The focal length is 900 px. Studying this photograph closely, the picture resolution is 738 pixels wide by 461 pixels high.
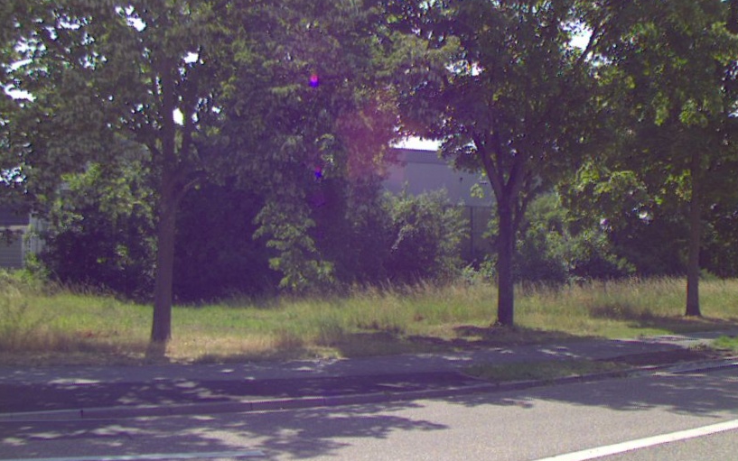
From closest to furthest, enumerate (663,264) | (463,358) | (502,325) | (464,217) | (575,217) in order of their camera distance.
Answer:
(463,358)
(502,325)
(575,217)
(663,264)
(464,217)

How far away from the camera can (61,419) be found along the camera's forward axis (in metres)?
9.71

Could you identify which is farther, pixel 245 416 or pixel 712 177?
pixel 712 177

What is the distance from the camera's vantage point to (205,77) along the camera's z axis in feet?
57.7

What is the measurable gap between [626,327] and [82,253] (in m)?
21.5

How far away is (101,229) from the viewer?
1350 inches

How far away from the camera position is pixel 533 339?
20.9 metres

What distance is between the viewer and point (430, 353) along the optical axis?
17039 mm

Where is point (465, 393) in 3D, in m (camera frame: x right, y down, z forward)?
(1.33, 2.20, 12.52)

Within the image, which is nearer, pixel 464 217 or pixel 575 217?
pixel 575 217

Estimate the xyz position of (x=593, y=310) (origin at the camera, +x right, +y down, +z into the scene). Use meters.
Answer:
(7.03, 2.44, 28.54)

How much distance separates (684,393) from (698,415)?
222cm

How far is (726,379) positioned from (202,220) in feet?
77.7

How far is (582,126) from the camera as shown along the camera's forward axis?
24.2 metres

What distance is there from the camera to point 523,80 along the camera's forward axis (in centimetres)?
1860

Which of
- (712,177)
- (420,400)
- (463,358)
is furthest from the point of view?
(712,177)

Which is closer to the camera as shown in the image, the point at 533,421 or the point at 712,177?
the point at 533,421

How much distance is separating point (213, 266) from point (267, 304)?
21.0 ft

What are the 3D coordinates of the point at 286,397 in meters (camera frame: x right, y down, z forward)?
(-1.05, 2.02, 11.17)

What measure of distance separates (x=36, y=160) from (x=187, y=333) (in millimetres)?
5998

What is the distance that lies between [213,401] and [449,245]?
118ft

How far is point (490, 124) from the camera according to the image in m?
22.1

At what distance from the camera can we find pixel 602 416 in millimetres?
10451
